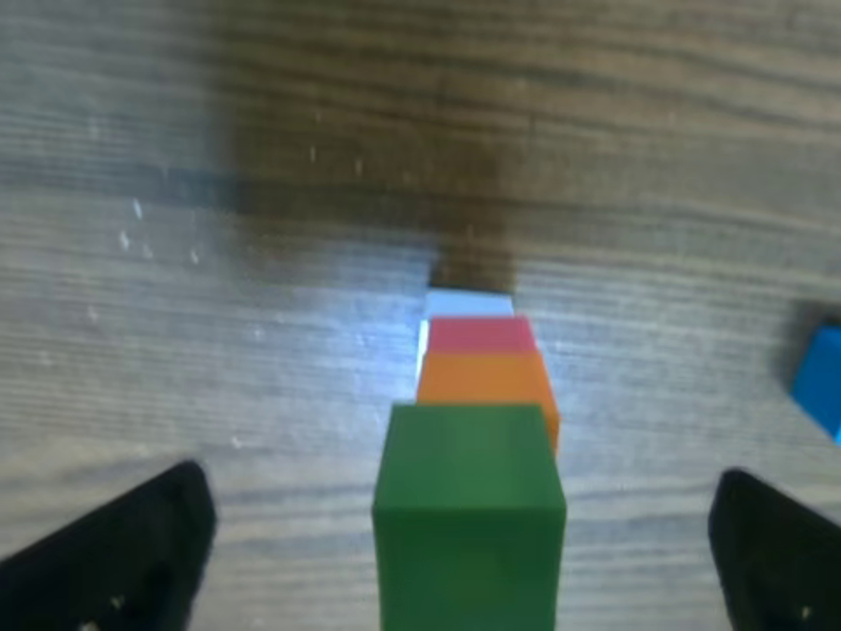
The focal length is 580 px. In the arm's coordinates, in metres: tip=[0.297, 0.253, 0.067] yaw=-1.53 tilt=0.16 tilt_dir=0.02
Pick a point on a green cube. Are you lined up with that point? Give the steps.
Green cube: pixel (470, 500)
Going straight down, the gripper lands at: (459, 497)
Gap right in the picture: about 0.002 m
Gap up in the picture: about 0.014 m
Picture right, in the arm's axes = (cos(yaw), sin(yaw)) = (cos(-1.53), sin(-1.53)) = (0.041, -0.999)
Picture up, in the arm's axes = (-sin(yaw), cos(yaw)) = (0.999, 0.041)
Move = gap right * picture right + gap up * picture up = 0.002 * (0.041, -0.999) + 0.014 * (0.999, 0.041) = (0.014, -0.001) m
Target = tip + move = (0.297, 0.253) + (0.014, -0.001) = (0.311, 0.252) m
Length of the move = sqrt(0.014^2 + (-0.001)^2) = 0.014 m
Lined up (within 0.02 m)? 0.014 < 0.02, so yes
